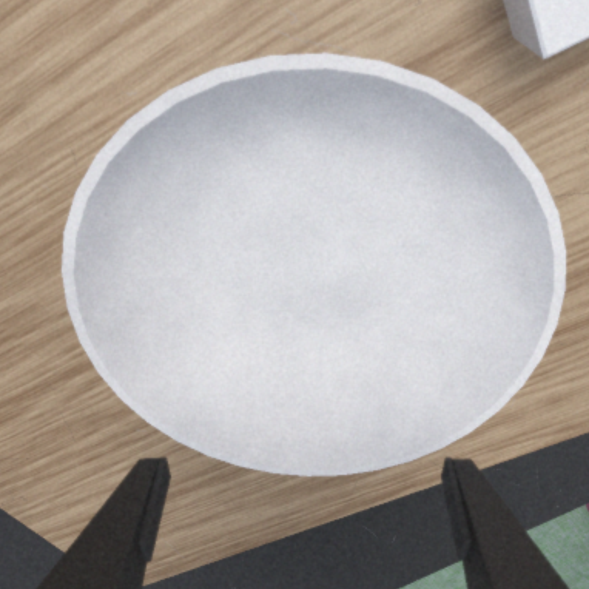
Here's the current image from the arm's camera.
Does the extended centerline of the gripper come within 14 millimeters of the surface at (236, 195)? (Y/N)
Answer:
N
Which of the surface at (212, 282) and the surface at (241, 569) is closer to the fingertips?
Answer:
the surface at (212, 282)
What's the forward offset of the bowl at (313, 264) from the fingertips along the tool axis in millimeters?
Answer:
82 millimeters
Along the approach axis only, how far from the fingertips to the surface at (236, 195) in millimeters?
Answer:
83 millimeters
